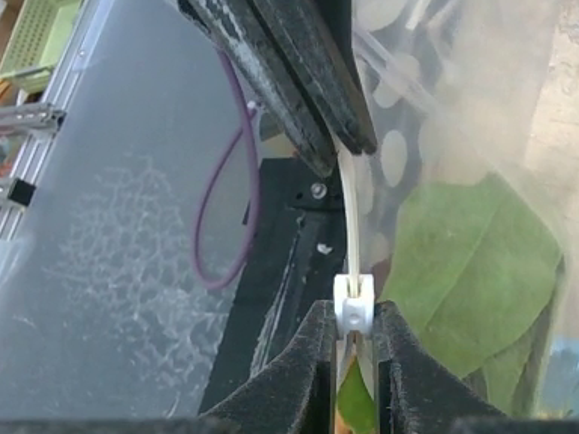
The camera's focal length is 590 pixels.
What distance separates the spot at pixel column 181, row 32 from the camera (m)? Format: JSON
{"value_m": 0.734}
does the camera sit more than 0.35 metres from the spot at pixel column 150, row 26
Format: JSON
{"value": true}
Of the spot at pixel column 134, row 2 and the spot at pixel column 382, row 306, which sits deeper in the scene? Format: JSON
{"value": "spot at pixel column 134, row 2"}
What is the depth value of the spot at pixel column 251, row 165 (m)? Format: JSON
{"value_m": 0.559}
